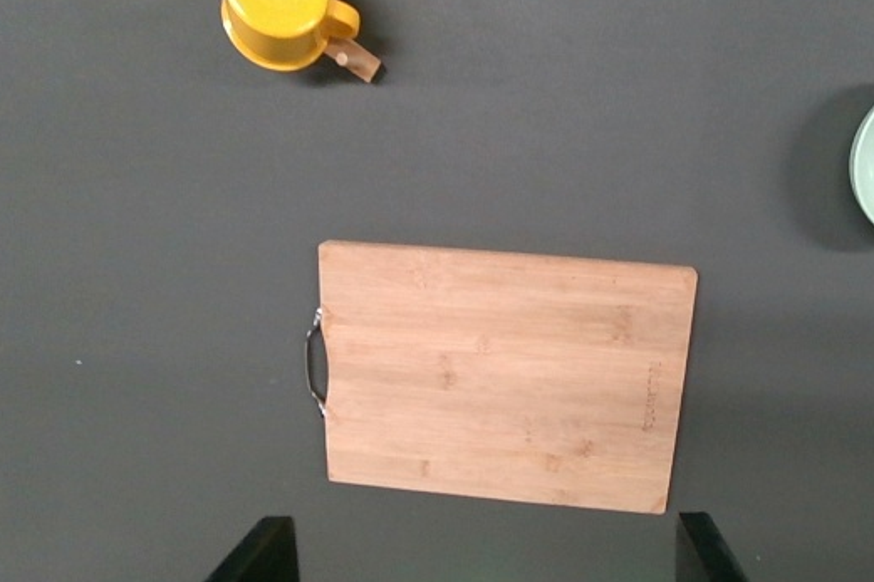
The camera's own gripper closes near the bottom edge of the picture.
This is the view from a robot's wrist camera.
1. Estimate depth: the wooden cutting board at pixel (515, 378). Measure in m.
0.588 m
